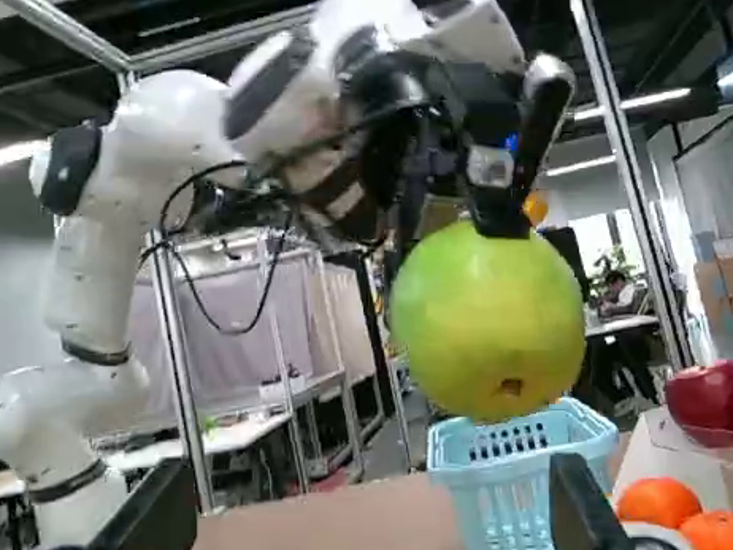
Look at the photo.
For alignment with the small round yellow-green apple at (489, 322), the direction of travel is right.
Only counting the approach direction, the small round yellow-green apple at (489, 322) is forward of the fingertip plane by 4.6in.
